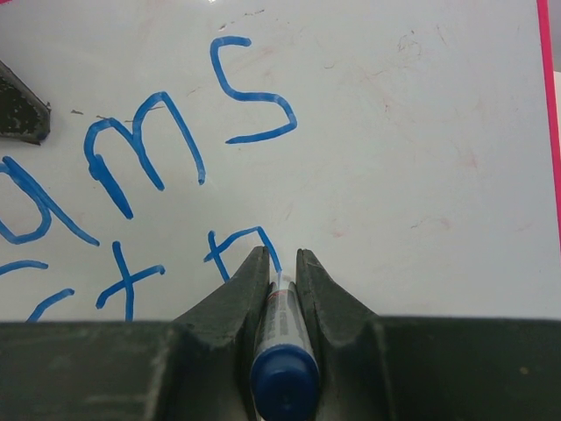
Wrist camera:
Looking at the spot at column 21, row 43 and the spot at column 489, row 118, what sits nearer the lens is the spot at column 21, row 43.
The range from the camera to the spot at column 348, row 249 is 18.4 cm.
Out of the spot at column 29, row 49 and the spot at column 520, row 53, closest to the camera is the spot at column 29, row 49.
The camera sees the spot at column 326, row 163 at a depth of 17.0 cm.
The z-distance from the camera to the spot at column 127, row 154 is 14.8 cm.
